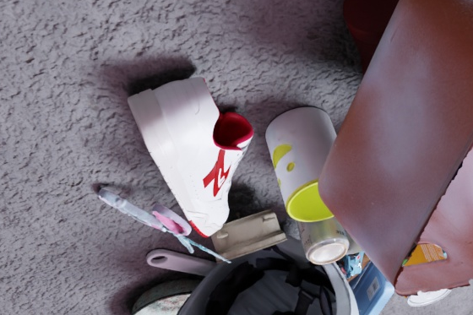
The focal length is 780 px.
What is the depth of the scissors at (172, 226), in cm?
89.9
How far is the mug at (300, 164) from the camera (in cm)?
88.6
